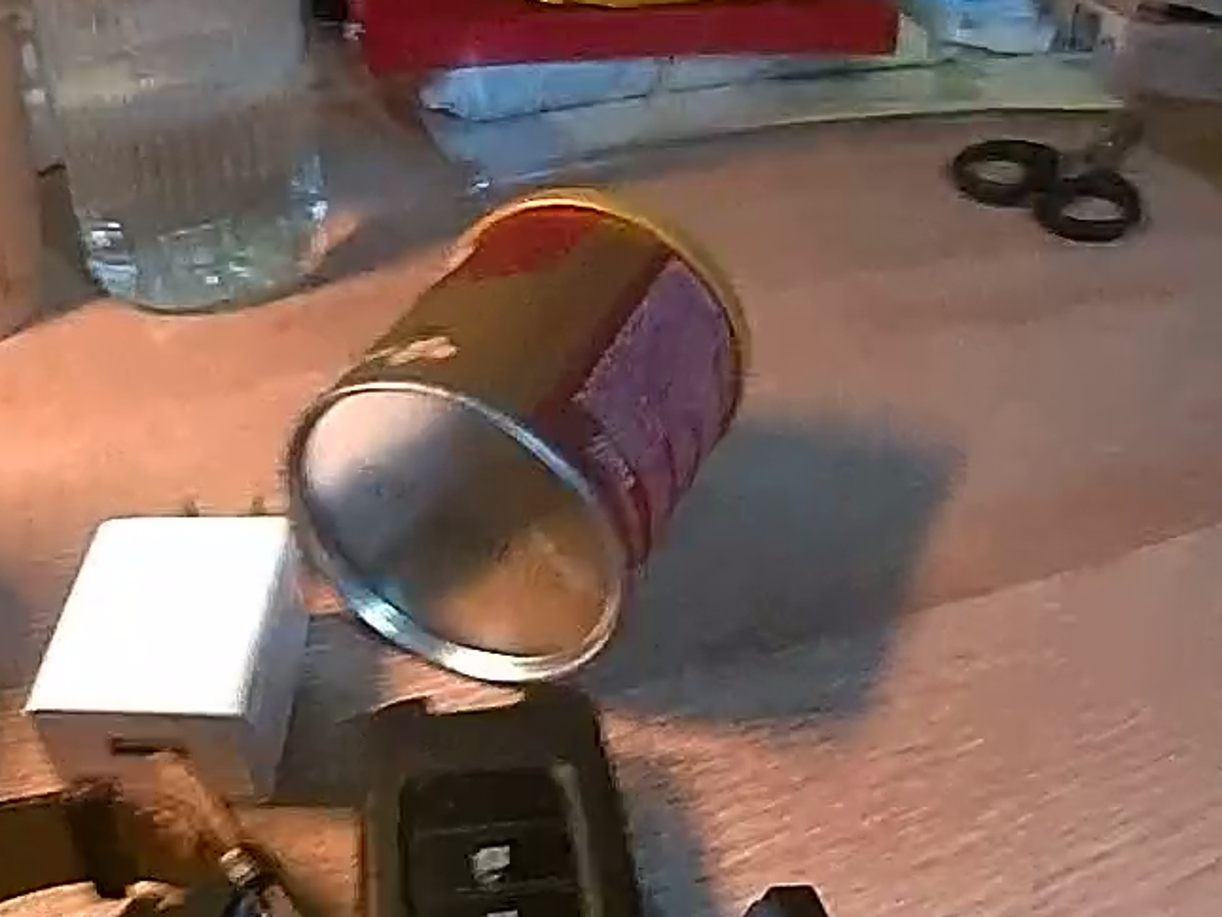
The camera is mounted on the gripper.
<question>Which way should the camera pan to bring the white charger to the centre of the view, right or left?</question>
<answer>left</answer>
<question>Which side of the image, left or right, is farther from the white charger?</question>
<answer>right</answer>
